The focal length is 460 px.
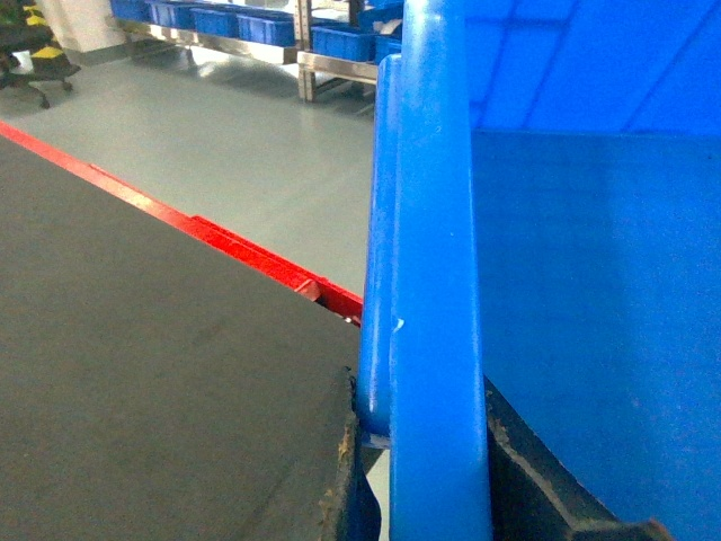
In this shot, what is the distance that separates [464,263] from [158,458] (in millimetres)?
359

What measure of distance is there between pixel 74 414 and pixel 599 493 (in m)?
0.40

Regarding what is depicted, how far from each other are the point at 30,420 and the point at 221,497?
186 millimetres

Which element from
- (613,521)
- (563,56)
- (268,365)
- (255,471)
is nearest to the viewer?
(613,521)

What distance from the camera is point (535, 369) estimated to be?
0.24 meters

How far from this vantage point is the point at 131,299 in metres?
0.50

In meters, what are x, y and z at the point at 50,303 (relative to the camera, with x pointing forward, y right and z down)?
(0.492, -0.350, 0.026)

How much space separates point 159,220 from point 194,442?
0.35 meters

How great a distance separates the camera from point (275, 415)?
0.39m

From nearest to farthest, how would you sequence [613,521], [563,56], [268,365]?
[613,521]
[563,56]
[268,365]

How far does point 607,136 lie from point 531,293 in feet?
0.39

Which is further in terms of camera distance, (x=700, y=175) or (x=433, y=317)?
(x=700, y=175)

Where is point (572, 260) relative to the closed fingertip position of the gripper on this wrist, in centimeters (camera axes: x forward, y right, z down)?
(15.8, 10.5, -3.4)

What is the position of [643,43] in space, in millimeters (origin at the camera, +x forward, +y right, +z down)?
(232, 139, -122)

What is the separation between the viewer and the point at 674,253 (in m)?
0.26

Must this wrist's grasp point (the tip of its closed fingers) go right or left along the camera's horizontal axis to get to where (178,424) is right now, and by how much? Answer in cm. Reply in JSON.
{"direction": "left", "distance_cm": 17.0}

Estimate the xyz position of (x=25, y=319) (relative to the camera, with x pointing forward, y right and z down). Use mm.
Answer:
(473, -362, 41)

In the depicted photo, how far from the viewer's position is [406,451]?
0.07 meters

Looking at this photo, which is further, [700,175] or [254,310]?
[254,310]

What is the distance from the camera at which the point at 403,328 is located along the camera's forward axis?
0.256 feet

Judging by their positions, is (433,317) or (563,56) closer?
(433,317)

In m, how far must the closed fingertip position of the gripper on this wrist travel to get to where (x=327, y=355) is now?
0.34

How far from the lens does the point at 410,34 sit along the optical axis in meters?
0.12

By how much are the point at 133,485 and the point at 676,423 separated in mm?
358

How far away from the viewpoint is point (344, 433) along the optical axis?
0.07 metres

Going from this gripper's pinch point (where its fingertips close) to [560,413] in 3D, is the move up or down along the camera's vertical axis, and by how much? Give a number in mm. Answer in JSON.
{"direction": "down", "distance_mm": 44}

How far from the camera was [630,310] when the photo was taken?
249mm
